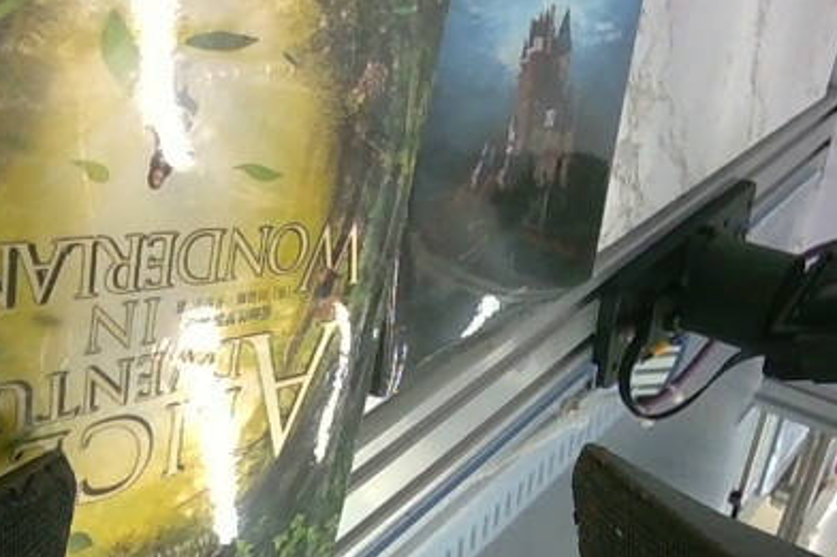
In this image, the depth of the book at pixel column 60, row 118 is roughly 5.2 in.
With respect to the gripper tips, the lateral displacement of the book at pixel column 60, row 118 is 1.6 in left.
